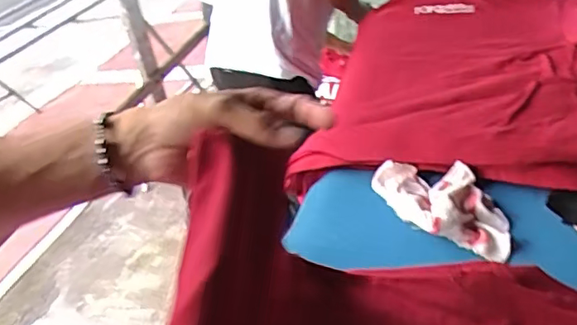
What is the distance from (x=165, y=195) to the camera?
86.93 inches

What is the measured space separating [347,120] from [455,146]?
0.20 m

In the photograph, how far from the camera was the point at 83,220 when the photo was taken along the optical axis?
2.16 m

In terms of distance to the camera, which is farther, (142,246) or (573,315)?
(142,246)

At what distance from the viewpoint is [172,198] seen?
2.18 meters

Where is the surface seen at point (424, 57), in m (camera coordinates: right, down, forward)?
(0.263, -0.203, 1.063)

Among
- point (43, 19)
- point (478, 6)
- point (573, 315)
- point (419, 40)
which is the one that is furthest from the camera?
point (43, 19)

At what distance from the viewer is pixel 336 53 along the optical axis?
184.6cm

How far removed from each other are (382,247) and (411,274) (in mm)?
238

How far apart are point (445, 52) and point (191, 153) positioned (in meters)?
0.81

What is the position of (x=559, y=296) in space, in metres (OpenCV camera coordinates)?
(0.215, 0.107, 0.437)

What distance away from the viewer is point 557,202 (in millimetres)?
716

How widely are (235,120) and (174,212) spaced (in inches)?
72.08

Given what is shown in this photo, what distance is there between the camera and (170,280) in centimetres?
186.2

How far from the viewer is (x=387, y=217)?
29.52 inches

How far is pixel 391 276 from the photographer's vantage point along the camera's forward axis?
0.49 meters

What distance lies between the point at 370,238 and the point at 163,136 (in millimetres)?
421

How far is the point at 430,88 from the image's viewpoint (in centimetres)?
97.7

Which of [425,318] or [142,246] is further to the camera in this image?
[142,246]

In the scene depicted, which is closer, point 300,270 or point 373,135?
point 300,270

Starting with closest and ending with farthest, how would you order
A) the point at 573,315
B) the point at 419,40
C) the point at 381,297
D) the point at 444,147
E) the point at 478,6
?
the point at 573,315 → the point at 381,297 → the point at 444,147 → the point at 419,40 → the point at 478,6

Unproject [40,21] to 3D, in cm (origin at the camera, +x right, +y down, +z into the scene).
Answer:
(-103.7, -59.0, 230.7)

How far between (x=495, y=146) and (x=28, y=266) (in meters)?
1.78
